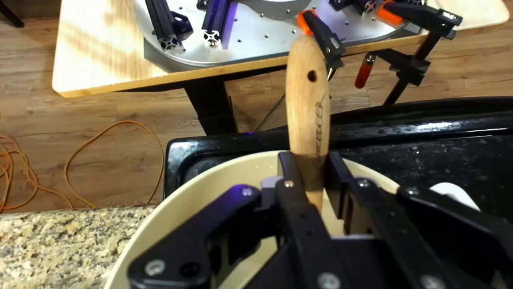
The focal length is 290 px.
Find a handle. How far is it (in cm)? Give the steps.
Location: (307, 88)
Edge pixels: (288, 125), (329, 122)
Size in pixels = √((329 - 288)² + (125 - 122)²) = 41 px
Real size ≈ 2.2 cm
Distance from the camera = focal length × real size / size in pixels = 290 × 2.2 / 41 = 15.6 cm
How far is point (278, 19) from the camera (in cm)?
43.6
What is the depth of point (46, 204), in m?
1.283
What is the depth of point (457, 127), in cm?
34.3
